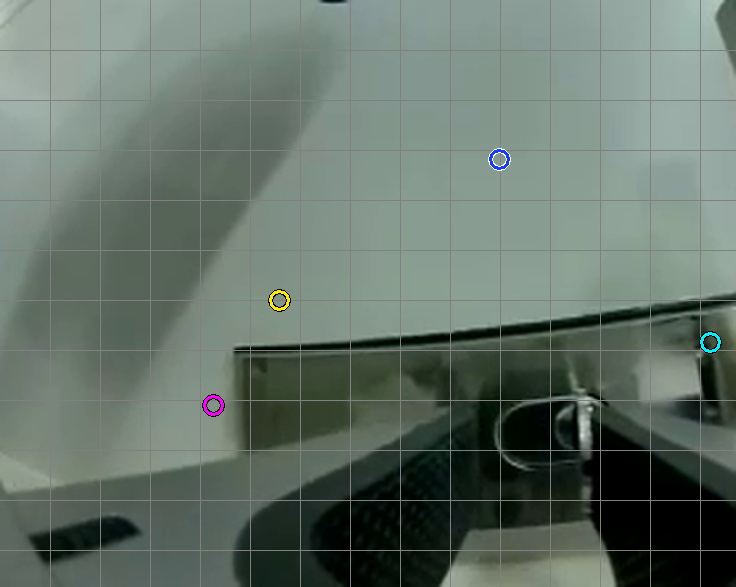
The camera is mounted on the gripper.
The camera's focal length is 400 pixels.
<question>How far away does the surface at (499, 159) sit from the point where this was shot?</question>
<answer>15 cm</answer>
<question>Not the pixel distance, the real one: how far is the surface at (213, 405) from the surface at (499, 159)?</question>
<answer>17 cm</answer>
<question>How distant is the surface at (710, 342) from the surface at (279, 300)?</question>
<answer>17 cm</answer>
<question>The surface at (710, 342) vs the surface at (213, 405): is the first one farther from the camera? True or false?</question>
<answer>false</answer>
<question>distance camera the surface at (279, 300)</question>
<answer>18 cm</answer>
